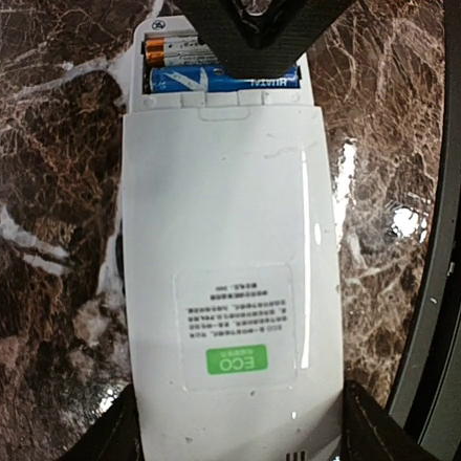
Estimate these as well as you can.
how much do i slide the jaws over and up or down so they're lined up on the blue battery at column 224, row 81
I need it in inches. Return JSON. Count right and down as positive.
Answer: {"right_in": 0, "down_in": -3}
Find the gripper-frame vertical offset from the pointing axis to the gold-and-white battery at column 176, row 52. I need it in inches. Return JSON. Positive means down.
Answer: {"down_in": -4}
how far till the fingertips are even with the gold-and-white battery at column 176, row 52
I need it in inches. Return JSON.
Answer: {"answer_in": 2}
In the photo, does the gold-and-white battery at column 176, row 52 appear to the left of the hand? Return JSON.
Answer: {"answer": true}
To aim the TCP right at the white remote control at column 235, row 305, is that up or down in the image? Return JSON.
Answer: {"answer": "up"}
